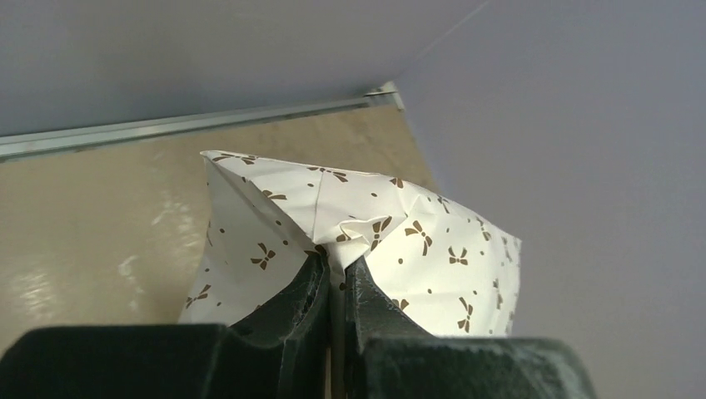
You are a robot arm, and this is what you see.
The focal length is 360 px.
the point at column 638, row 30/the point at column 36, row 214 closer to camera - the point at column 36, row 214
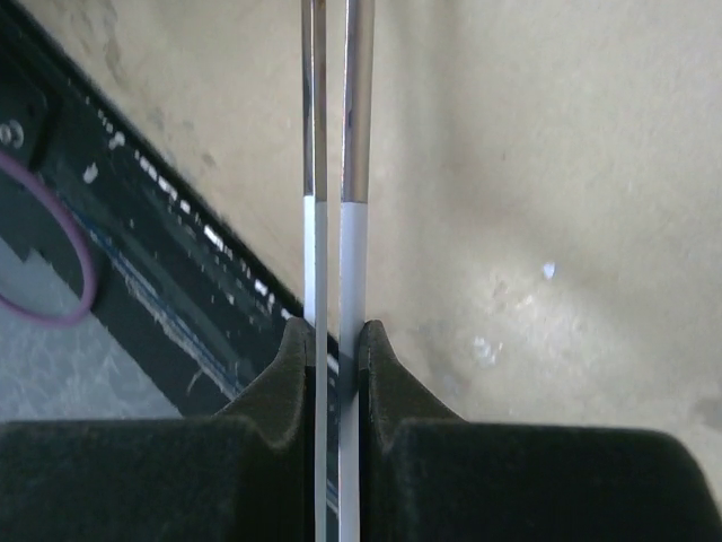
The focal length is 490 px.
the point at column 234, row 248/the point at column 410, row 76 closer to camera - the point at column 410, row 76
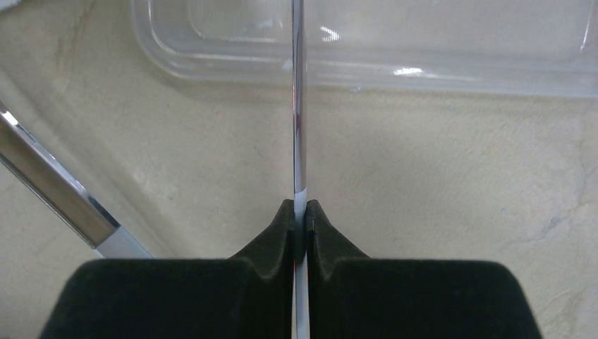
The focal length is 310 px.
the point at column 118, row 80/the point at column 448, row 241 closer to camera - the point at column 118, row 80
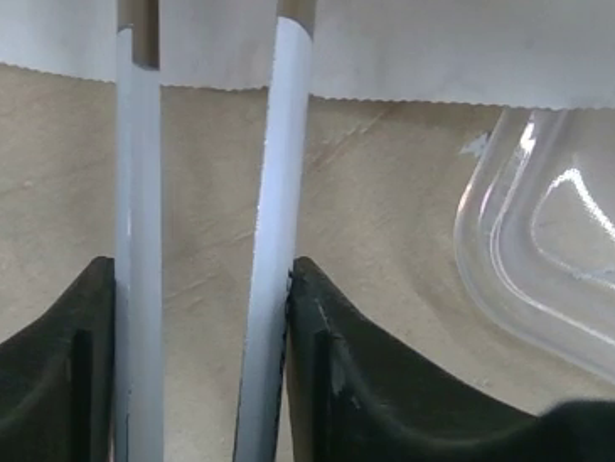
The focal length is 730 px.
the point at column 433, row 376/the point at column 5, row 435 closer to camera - the point at column 5, row 435
